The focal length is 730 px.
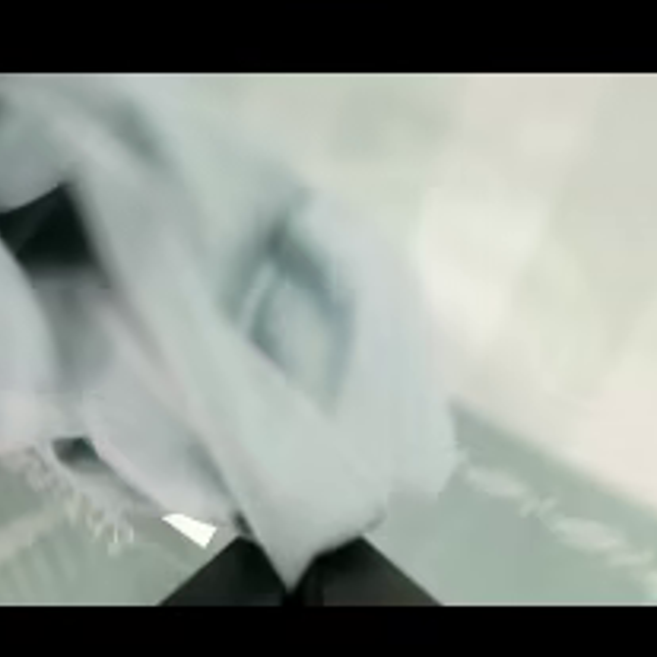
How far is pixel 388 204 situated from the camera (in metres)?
0.258

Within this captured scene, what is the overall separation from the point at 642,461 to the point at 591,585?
0.178 feet

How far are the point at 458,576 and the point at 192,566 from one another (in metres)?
0.134

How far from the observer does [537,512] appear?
0.267m

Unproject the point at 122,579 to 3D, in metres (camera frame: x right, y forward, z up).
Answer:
(-0.109, 0.372, -0.133)

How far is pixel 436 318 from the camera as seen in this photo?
263 millimetres

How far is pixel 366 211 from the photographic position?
0.264 m

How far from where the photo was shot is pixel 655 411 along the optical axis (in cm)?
23.9

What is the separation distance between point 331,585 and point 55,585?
1.052ft

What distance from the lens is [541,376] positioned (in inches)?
9.92

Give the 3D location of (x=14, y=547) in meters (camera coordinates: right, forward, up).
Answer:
(-0.183, 0.407, -0.127)

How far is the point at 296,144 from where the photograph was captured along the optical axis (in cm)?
27.0

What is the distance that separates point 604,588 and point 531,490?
44mm

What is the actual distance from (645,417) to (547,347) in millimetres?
38

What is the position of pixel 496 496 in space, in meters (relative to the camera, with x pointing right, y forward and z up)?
(0.063, 0.272, -0.063)

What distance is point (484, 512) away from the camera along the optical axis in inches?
10.86

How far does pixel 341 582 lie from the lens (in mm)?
140

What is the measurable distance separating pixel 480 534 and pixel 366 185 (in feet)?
0.454
